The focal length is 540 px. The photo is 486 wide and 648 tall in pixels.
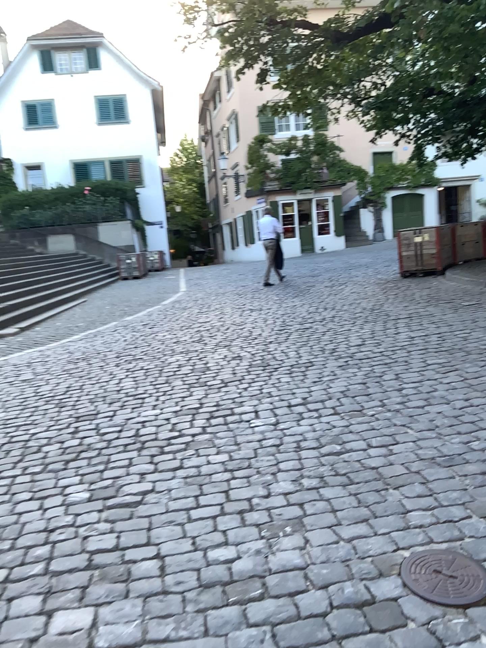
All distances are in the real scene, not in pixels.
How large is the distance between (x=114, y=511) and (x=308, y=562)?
1031mm

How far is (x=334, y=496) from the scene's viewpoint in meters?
2.58

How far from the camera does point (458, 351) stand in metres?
4.84

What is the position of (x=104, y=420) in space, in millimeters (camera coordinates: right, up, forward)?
(-1027, -768, 4000)

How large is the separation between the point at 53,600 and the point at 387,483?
1581mm

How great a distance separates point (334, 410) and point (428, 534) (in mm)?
1603

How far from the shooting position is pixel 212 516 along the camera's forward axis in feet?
8.21

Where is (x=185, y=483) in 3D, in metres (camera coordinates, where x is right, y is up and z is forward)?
(-0.30, -0.89, 2.87)

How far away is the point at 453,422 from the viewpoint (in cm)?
334

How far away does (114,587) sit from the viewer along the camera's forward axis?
2.04 metres

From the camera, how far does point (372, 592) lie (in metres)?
1.89

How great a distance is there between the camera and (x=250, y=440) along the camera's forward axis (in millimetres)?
3393

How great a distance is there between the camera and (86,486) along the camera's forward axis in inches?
115

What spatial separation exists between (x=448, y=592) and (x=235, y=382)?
2.96m

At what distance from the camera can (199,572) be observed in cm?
209

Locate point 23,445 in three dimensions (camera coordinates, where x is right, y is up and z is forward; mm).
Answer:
(-1473, -864, 3617)

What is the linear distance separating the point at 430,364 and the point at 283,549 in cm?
283
